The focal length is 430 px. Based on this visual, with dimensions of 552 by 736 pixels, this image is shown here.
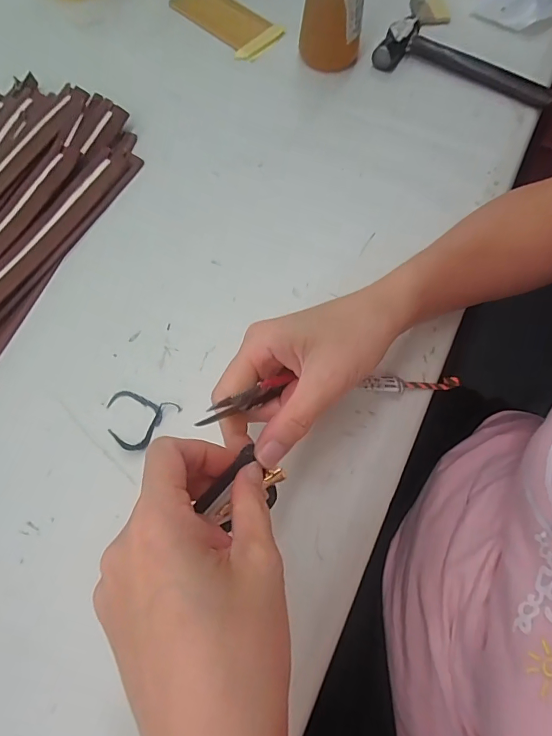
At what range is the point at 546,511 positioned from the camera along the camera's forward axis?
267 mm

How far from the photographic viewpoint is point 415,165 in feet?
1.377

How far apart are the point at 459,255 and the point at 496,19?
1.346ft

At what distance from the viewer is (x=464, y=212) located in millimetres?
397

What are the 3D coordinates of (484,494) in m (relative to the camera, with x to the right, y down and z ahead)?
(0.174, 0.105, 0.373)

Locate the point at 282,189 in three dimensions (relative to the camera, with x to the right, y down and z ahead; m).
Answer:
(0.005, -0.171, 0.403)

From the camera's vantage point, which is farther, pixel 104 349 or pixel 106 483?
pixel 104 349

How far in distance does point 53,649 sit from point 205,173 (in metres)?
0.402

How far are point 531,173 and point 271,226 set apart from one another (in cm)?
97.5

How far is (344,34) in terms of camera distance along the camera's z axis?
436 mm

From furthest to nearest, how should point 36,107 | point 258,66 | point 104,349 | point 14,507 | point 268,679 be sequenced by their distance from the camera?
point 258,66 > point 36,107 > point 104,349 > point 14,507 > point 268,679

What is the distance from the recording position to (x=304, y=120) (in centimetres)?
43.6

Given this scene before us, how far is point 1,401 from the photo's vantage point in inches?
13.02

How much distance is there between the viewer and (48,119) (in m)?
0.405

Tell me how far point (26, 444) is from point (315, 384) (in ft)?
0.748

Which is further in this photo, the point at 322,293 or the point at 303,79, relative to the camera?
the point at 303,79

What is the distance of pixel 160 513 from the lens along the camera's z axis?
0.568 feet

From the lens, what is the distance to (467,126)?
1.443 feet

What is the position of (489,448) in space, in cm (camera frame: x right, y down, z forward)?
(20.1, 7.5, 41.7)

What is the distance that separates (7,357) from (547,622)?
40.7 cm

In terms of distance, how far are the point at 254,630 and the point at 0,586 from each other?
22.2 centimetres

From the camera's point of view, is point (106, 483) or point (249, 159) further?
point (249, 159)

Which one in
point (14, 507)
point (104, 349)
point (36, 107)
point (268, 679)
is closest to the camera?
point (268, 679)
